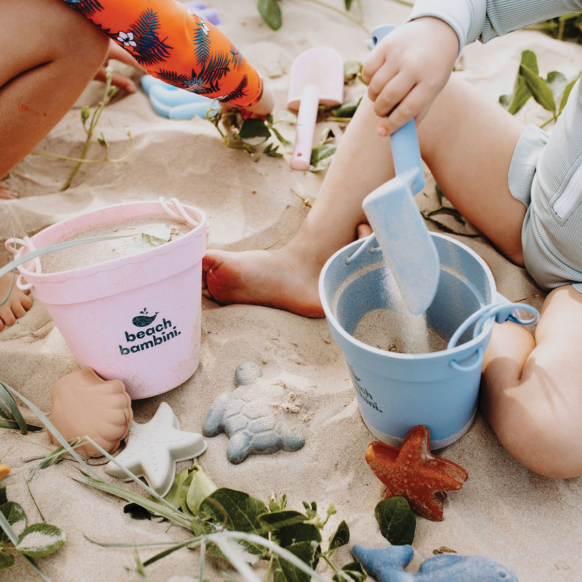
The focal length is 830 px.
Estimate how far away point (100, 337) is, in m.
0.632
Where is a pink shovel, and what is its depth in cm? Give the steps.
Pixel: (311, 93)
Edge pixels: (296, 169), (324, 46)
Apparent span = √((324 - 296)² + (169 - 46)²) = 126 px
True span ≈ 15.2 cm
Distance = focal length × true span / apparent span = 830 × 15.2 / 126 = 100.1 cm
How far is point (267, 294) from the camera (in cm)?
75.2
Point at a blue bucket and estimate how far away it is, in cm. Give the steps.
Pixel: (416, 374)
Edge pixels: (373, 236), (444, 445)
Apparent span = √((444 - 373)² + (445 - 236)²) = 221 px
True span ≈ 16.2 cm
Distance = focal length × true span / apparent span = 830 × 16.2 / 221 = 60.8 cm
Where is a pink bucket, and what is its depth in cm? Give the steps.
Pixel: (123, 299)
Edge pixels: (67, 218), (186, 379)
Apparent span = √((186 - 67)² + (379 - 218)²) = 200 px
True span ≈ 15.4 cm
Distance = focal length × true span / apparent span = 830 × 15.4 / 200 = 63.9 cm
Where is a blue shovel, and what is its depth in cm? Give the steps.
Pixel: (403, 218)
Edge pixels: (382, 26), (415, 313)
Apparent span = √((415 - 382)² + (313 - 26)²) = 289 px
True span ≈ 18.8 cm
Distance = focal length × true span / apparent span = 830 × 18.8 / 289 = 54.0 cm
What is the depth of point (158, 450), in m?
0.621
